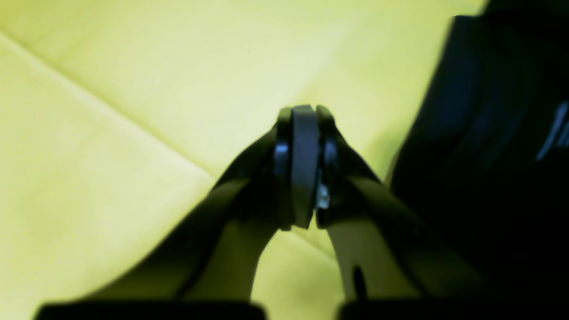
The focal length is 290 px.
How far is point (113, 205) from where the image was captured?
200 mm

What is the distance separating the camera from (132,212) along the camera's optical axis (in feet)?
0.647

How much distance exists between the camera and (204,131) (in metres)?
0.209

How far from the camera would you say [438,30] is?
0.218 metres

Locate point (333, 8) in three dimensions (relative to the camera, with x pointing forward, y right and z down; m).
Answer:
(0.229, 0.040, -0.125)

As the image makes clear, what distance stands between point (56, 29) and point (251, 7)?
16.7 centimetres

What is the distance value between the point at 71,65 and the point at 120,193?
120 millimetres

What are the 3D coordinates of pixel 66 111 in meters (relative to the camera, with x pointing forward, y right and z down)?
(0.224, -0.166, -0.037)

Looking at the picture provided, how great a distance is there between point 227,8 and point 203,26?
26mm

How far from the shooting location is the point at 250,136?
8.05 inches

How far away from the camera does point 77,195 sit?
20.4 centimetres

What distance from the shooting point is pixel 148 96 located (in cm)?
22.1

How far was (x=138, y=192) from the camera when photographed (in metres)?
0.201

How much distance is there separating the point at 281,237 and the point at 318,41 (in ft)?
0.497

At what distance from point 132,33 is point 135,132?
0.297 ft

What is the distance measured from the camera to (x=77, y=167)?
8.28 inches

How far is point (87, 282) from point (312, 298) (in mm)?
142

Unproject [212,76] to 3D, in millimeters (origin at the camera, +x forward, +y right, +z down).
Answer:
(221, -55, -65)
